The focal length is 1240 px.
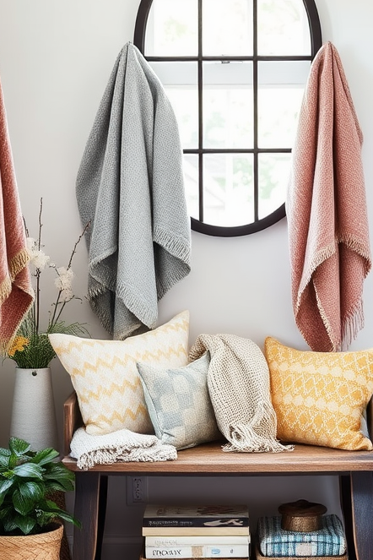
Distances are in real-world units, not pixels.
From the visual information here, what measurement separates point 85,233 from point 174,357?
0.55 m

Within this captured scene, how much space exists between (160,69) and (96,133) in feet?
1.12

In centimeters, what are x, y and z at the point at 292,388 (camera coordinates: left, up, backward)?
(-35, -36, -410)

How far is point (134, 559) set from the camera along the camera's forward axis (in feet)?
14.3

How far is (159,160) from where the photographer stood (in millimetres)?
4192

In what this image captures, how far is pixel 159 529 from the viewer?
392cm

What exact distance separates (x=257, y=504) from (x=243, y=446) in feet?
1.54

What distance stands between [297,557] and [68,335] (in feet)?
3.39

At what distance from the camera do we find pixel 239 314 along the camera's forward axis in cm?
436

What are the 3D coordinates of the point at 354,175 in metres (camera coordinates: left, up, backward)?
(-0.56, 0.35, -4.16)

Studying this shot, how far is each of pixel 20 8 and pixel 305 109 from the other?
104cm

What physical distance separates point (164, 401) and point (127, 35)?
1.29 meters

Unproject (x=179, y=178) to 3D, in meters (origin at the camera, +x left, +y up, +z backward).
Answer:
(0.02, 0.34, -4.20)

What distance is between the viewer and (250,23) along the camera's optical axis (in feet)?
14.3

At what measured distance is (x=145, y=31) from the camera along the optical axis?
434 cm

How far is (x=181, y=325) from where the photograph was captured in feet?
13.9

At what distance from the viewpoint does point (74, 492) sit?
4.09m

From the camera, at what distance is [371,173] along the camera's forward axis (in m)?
4.31
